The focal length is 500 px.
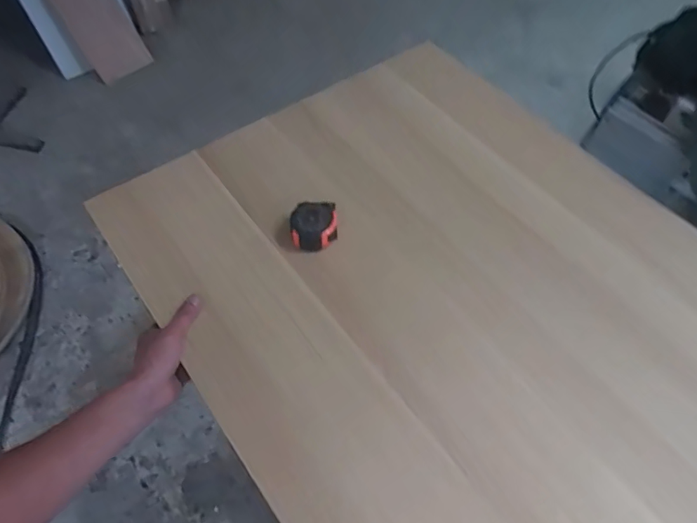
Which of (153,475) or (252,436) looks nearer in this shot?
(252,436)

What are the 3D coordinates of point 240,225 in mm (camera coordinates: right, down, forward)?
(-177, -59, 815)

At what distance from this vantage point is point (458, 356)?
0.75 meters

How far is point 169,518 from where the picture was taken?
130.0 cm

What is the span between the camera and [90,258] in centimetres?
171.0

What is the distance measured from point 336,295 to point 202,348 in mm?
207

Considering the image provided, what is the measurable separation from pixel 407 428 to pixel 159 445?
40.75 inches

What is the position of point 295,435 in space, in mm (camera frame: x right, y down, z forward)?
(-64, 209, 590)

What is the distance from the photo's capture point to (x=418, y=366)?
29.49 inches

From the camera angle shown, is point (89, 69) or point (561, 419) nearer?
point (561, 419)

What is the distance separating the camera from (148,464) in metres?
1.35

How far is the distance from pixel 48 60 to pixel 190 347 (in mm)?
1900

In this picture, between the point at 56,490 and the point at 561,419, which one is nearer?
the point at 56,490

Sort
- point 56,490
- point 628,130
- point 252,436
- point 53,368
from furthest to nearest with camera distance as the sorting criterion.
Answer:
point 53,368 > point 628,130 > point 252,436 > point 56,490

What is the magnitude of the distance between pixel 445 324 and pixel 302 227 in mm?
270

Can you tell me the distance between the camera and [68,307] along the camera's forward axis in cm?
157.3

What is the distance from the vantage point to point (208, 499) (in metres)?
1.33

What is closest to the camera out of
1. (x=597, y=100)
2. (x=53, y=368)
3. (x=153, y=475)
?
(x=597, y=100)

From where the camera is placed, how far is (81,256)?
1.72m

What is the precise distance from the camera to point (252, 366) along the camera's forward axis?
61.5 centimetres

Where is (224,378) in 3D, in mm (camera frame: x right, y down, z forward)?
(-152, 143, 602)

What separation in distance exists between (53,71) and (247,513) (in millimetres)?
1848

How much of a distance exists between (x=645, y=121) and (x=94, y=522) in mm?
1533
